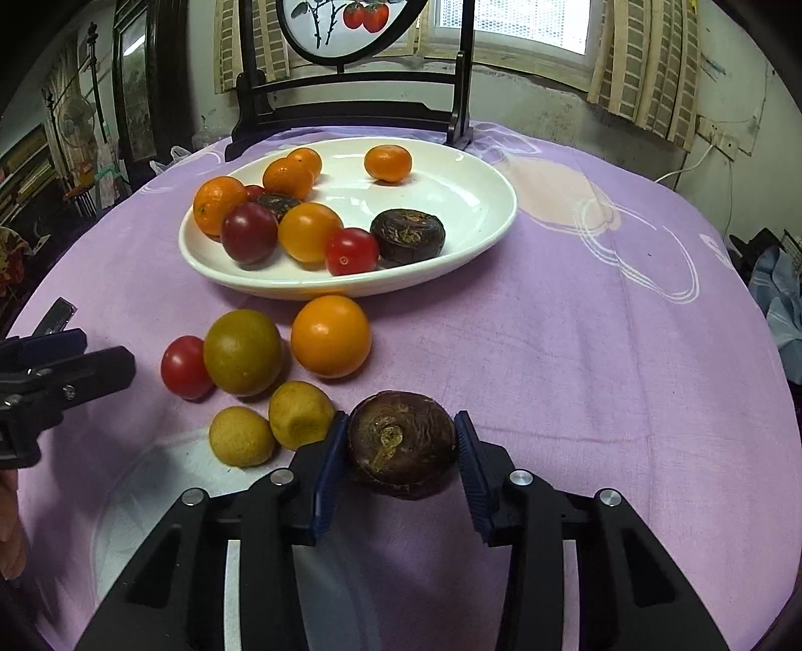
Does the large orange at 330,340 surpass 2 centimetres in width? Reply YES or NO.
YES
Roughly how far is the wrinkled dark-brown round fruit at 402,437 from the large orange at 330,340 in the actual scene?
I get 4.7 centimetres.
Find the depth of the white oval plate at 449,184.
It's roughly 25.2 centimetres from the lens.
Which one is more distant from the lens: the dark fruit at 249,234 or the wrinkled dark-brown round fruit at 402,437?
The dark fruit, by depth.
